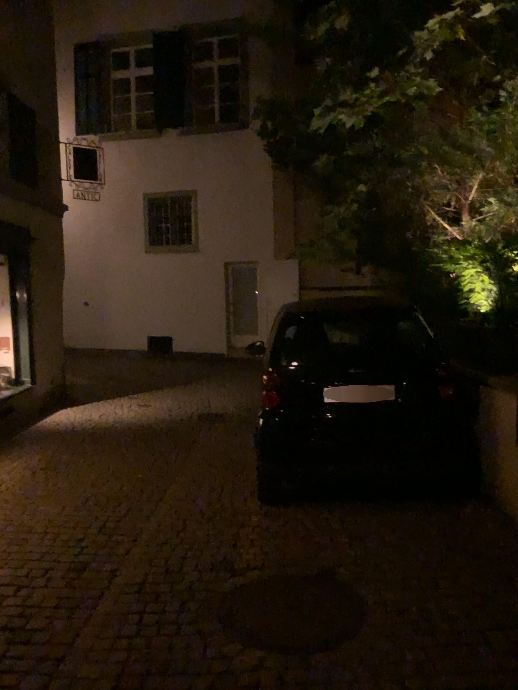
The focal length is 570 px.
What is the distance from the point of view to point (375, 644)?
2549 mm

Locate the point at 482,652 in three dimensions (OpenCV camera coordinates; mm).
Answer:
(959, 1342, 2445)

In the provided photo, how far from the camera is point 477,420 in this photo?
4.48 meters

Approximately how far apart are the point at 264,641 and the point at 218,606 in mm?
389

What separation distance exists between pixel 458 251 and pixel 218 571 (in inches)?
117

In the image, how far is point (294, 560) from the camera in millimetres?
3387

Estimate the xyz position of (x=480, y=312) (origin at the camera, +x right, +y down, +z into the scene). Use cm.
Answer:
(177, -20, 457)

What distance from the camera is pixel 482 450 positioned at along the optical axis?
434cm

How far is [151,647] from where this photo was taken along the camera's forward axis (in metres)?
2.61

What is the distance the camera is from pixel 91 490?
15.4 feet

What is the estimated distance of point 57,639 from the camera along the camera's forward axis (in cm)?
269

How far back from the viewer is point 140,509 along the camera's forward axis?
4305mm

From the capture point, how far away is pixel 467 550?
11.1 feet

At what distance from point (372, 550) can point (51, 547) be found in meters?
2.02

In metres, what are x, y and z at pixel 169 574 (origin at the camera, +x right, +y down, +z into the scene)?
(-0.50, 1.35, 3.28)
